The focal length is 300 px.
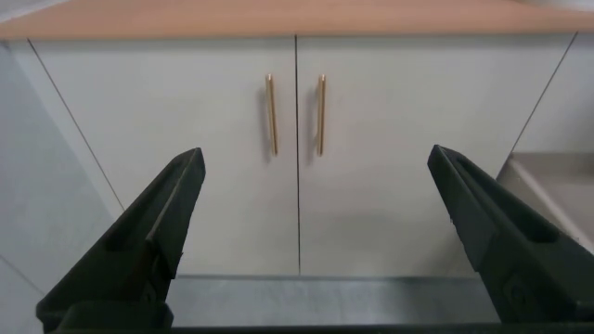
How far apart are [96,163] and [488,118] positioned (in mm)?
756

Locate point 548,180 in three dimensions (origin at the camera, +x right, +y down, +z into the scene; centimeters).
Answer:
(49.2, 1.8, 59.1)

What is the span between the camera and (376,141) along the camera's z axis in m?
0.57

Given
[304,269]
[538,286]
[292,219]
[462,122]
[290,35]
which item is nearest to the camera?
[538,286]

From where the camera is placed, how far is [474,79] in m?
0.49

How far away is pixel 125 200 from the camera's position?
691mm

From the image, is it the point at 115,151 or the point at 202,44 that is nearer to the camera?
the point at 202,44

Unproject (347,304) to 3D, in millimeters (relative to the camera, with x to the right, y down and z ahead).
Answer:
(162, 418, 955)

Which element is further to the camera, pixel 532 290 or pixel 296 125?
pixel 296 125

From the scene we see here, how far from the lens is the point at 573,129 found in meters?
0.56

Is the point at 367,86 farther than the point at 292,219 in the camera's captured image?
No

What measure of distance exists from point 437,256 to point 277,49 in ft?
2.24

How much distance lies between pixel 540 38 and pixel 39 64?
2.528ft

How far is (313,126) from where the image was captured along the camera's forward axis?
1.826ft

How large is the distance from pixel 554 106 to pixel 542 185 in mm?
143

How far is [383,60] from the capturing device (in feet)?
1.55

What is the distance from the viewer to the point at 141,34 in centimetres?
44.3

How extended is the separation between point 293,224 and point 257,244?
0.418ft

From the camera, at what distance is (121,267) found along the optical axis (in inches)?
2.81

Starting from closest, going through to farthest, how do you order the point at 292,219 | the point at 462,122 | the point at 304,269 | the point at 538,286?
the point at 538,286 → the point at 462,122 → the point at 292,219 → the point at 304,269

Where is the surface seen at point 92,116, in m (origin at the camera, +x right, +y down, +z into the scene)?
(-0.365, -0.098, 0.549)

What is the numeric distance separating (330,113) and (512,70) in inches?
11.52

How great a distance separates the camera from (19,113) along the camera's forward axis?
0.50m
